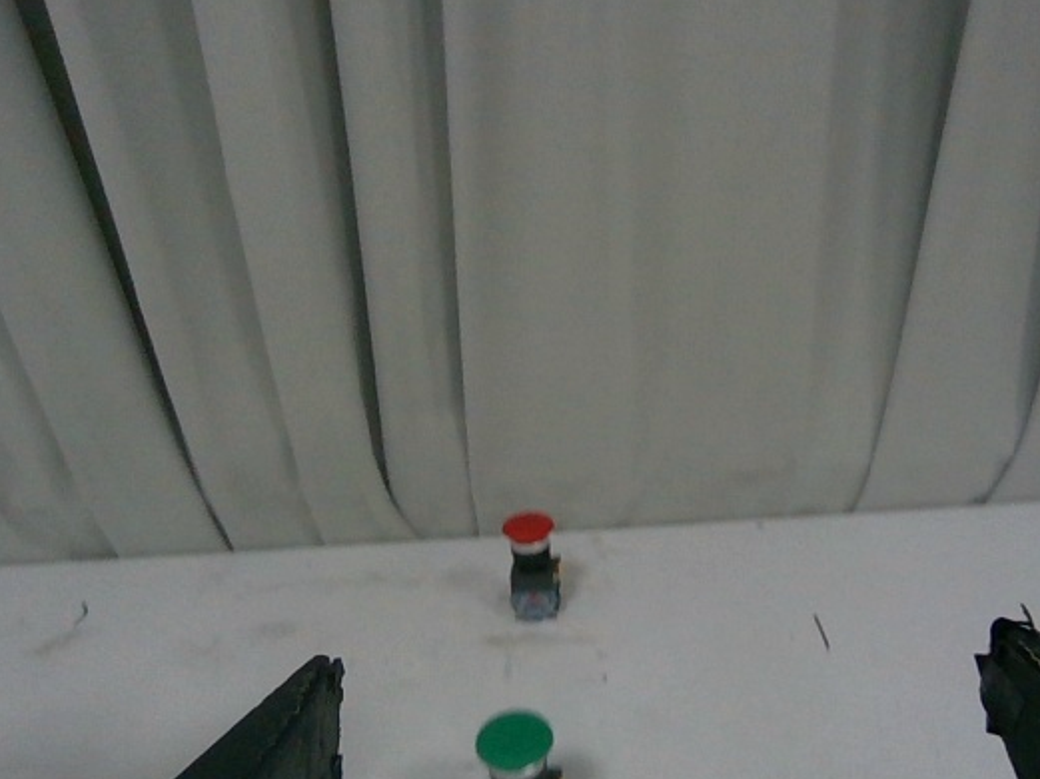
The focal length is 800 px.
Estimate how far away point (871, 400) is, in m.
0.64
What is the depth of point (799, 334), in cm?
60.0
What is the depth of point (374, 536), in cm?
70.9
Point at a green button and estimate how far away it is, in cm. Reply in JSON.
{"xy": [516, 740], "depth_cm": 38.1}
